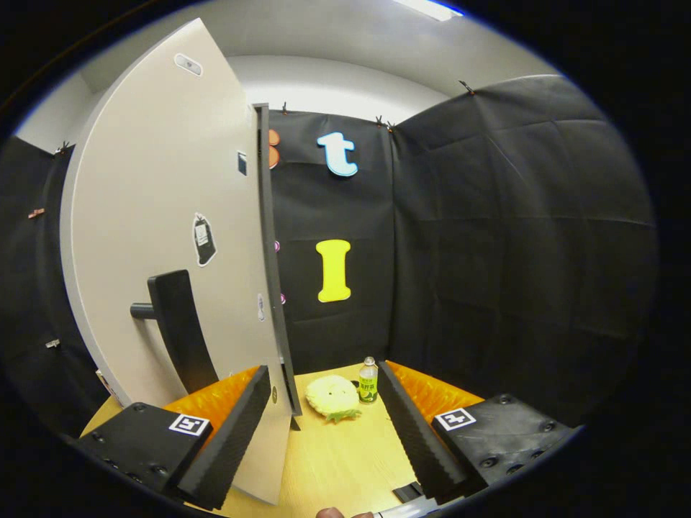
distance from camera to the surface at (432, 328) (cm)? 93 cm
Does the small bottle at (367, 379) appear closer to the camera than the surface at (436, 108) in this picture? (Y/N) Y
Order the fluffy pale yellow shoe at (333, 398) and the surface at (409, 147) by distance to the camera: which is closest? The fluffy pale yellow shoe at (333, 398)
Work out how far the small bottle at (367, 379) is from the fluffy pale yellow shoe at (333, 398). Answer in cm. 12 cm
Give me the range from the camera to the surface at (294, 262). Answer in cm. 92 cm
